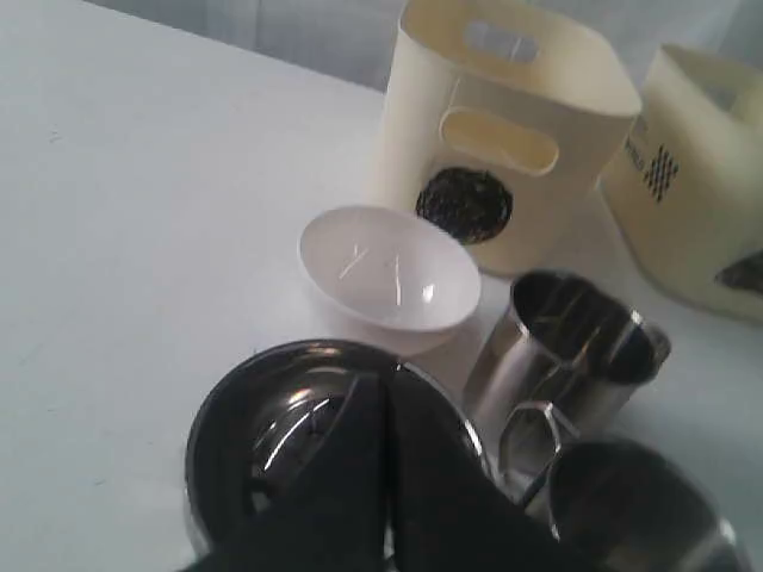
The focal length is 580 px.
Relative to where the gripper currently aims, the steel bowl at x=258, y=417 lies 52 millimeters left and 77 millimeters down.
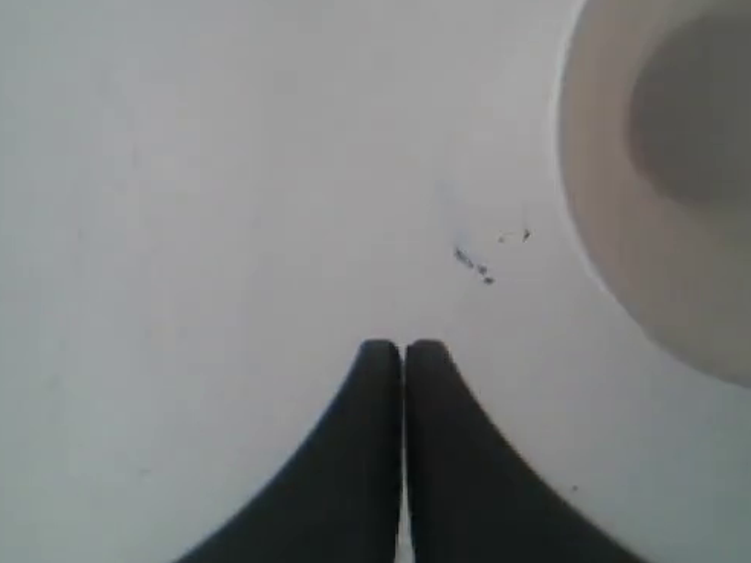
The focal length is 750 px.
Relative to where the gripper currently aims, the white bowl at x=731, y=138 lies 93 millimeters right and 12 millimeters up.
